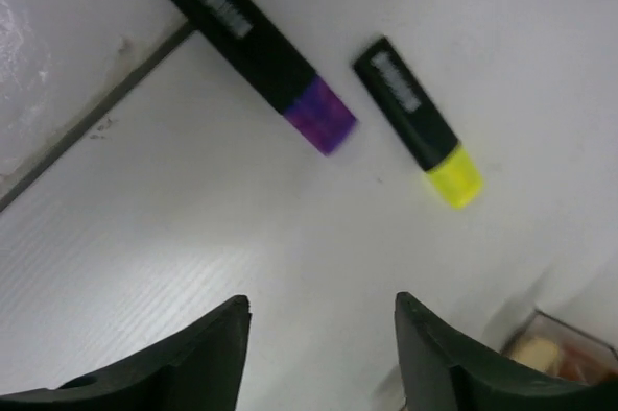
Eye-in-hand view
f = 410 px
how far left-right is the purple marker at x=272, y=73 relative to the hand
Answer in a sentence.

The left/right gap between the gripper fingers and the purple marker at x=272, y=73 measures 0.9 inches left.

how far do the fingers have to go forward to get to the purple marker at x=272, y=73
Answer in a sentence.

In the pointing direction, the distance still to close between the jaws and the purple marker at x=272, y=73 is 3.9 inches.

